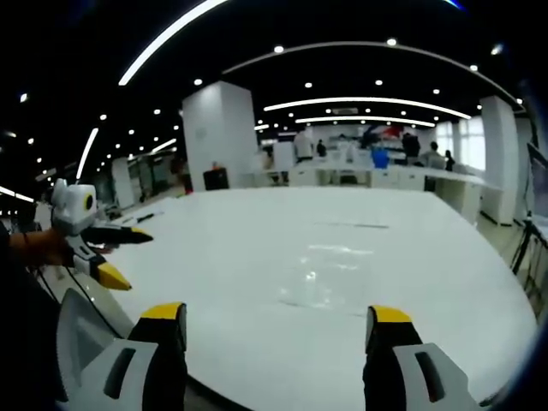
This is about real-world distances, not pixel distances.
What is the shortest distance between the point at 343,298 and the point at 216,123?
2908 mm

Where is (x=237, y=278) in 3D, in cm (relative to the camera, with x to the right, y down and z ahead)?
(-8.6, 13.5, 39.4)

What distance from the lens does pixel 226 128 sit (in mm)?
2474

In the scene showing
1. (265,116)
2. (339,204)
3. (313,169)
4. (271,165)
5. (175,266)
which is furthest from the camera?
(265,116)

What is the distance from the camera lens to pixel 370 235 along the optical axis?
503mm

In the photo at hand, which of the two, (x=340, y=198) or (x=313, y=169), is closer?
(x=340, y=198)

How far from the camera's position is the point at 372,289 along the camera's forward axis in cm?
30.1

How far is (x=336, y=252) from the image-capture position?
1.478 ft

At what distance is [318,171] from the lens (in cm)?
246.5

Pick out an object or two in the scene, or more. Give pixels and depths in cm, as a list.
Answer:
- resealable bag [330,274]: 37.3 cm

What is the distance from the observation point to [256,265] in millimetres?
439

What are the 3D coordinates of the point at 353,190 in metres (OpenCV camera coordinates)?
(0.485, -0.181, 1.045)

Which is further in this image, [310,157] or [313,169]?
[310,157]

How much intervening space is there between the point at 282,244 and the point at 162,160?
232.94 inches

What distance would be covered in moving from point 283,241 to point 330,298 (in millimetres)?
257

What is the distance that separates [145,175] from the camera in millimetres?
4703

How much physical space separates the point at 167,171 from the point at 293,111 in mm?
4466

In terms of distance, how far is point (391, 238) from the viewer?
0.47 m
